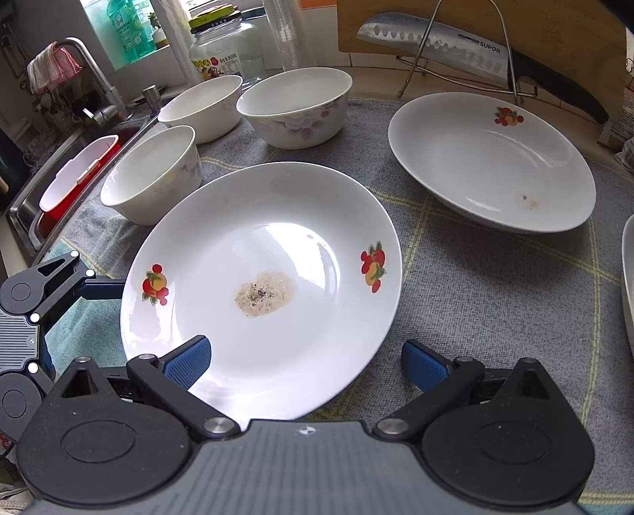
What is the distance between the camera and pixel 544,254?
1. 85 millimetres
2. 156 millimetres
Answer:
2
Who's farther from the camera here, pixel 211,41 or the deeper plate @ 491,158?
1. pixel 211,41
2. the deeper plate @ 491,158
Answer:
1
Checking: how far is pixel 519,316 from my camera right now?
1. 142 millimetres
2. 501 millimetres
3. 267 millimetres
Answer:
1
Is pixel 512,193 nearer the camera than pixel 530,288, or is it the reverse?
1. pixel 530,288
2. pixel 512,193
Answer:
1
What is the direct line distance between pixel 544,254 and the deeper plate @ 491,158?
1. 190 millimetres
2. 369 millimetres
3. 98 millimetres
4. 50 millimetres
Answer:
3
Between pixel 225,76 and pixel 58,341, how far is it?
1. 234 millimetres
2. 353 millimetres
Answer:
2
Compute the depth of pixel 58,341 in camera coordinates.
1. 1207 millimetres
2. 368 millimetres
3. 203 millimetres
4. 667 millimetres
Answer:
3
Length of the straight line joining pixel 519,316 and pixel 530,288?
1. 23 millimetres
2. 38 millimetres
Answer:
1
